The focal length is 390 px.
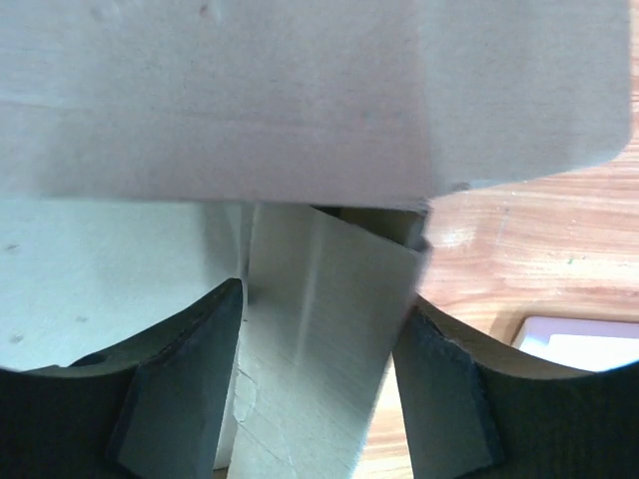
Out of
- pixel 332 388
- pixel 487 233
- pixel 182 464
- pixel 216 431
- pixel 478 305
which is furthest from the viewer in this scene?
pixel 478 305

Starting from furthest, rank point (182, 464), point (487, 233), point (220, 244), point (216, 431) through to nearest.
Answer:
point (487, 233)
point (220, 244)
point (216, 431)
point (182, 464)

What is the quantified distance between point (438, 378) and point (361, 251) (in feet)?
0.14

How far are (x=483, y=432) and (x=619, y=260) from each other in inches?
10.02

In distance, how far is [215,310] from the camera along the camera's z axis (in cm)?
11.1

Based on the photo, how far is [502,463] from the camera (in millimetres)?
63

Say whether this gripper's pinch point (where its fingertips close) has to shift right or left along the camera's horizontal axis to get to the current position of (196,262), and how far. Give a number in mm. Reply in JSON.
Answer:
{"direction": "left", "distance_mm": 50}

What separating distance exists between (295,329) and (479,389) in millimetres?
89

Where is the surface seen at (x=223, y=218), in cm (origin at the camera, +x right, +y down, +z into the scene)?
(-4.2, -0.9, 17.6)

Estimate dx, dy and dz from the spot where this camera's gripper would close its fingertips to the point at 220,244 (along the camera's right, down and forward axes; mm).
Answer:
(-38, -16, 31)

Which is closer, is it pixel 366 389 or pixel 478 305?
pixel 366 389

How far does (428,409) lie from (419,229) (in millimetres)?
47

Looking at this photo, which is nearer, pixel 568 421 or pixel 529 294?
pixel 568 421

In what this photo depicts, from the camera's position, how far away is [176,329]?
94 millimetres

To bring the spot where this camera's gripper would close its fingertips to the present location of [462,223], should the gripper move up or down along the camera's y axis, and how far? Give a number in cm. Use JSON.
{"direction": "up", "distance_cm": 2.7}

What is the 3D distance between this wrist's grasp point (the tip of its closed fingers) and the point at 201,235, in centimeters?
5.7

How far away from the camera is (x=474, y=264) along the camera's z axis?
0.753 feet

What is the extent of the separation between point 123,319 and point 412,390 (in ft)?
0.45

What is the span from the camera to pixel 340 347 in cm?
13.2

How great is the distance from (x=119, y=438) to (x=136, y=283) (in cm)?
12.7

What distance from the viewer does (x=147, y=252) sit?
0.566 ft

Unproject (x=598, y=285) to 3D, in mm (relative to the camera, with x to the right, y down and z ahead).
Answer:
(189, 33, 258)

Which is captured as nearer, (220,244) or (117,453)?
(117,453)

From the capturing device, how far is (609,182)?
22.1 centimetres

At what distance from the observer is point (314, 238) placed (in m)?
0.13

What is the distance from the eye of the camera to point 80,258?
165mm

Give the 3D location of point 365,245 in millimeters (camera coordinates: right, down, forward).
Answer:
(15, 3, 117)
